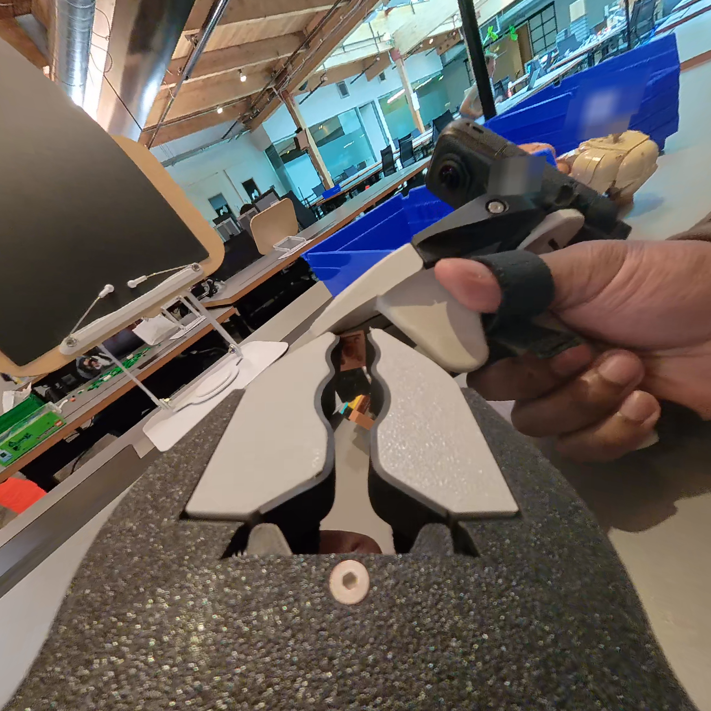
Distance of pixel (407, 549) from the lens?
18.0 cm
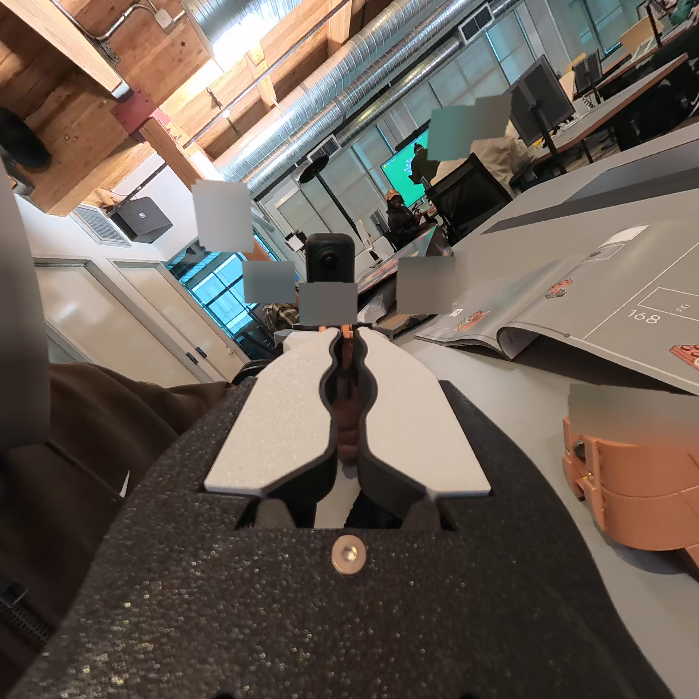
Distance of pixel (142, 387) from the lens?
37.0 cm
